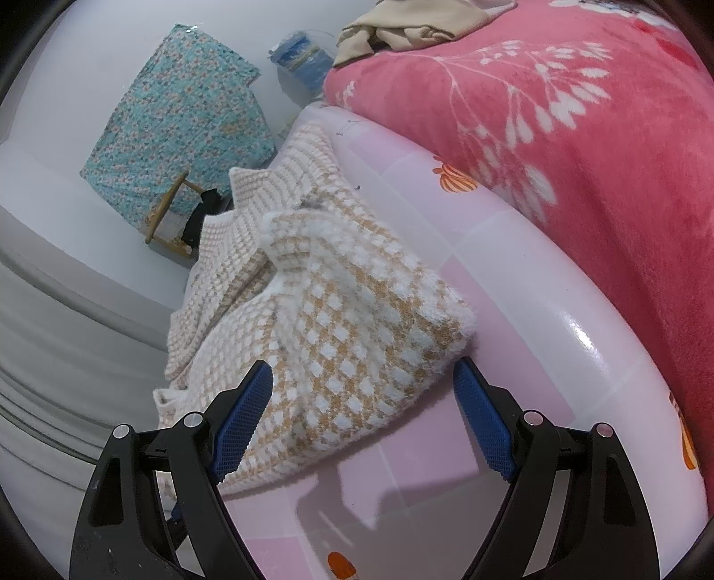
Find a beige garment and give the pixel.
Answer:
(401, 26)

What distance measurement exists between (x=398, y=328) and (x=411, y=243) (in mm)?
57

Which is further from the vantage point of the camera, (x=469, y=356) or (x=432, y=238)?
(x=432, y=238)

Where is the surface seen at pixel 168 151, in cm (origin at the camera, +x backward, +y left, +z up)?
(-124.6, 126.1, 91.0)

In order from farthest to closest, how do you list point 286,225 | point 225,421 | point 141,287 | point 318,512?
point 141,287 > point 286,225 > point 318,512 > point 225,421

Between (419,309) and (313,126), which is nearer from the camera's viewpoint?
(419,309)

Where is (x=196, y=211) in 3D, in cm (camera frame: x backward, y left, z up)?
(-112.3, 83.1, 40.1)

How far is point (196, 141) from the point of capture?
4.254 ft

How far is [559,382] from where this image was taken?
79 mm

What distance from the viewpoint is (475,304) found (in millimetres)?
108

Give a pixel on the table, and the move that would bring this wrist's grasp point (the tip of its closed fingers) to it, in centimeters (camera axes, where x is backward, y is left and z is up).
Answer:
[557, 338], offset (4.7, -7.1, 1.9)

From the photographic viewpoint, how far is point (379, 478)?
11.5 centimetres

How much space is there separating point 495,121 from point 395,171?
3.09 inches

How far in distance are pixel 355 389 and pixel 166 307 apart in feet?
5.852

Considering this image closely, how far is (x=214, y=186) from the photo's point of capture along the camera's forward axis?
154.0cm

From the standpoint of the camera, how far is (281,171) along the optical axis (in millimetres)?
276

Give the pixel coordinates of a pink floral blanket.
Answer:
(580, 133)

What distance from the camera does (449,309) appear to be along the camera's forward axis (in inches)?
3.78

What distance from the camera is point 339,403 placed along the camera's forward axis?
118 mm

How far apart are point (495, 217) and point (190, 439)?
0.147 m
